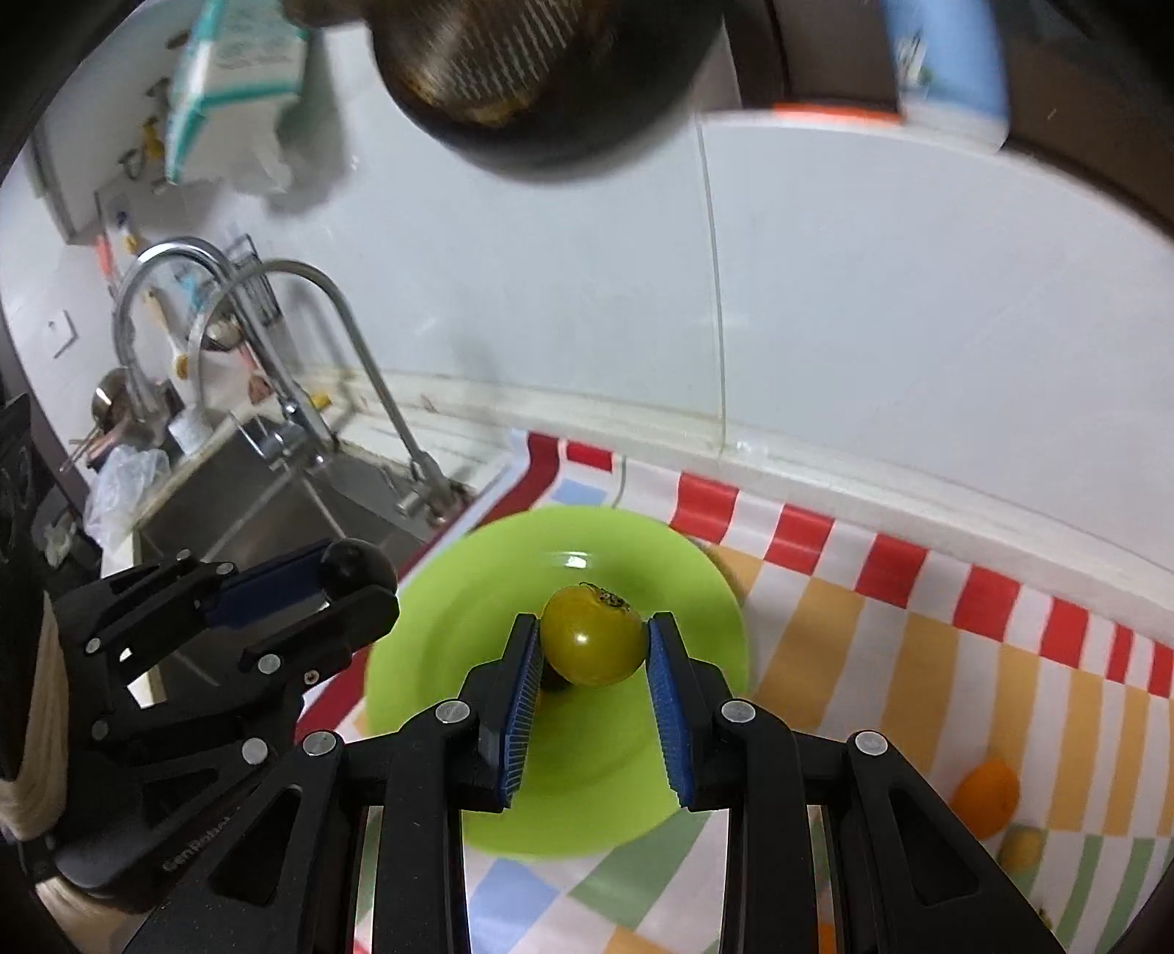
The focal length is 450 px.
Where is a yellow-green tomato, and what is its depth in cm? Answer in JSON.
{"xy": [593, 637], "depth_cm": 10.9}
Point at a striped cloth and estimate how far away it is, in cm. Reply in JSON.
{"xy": [870, 630], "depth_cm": 22.0}
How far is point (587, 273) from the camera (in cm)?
25.4
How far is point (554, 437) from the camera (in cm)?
35.8
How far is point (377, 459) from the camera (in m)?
0.47
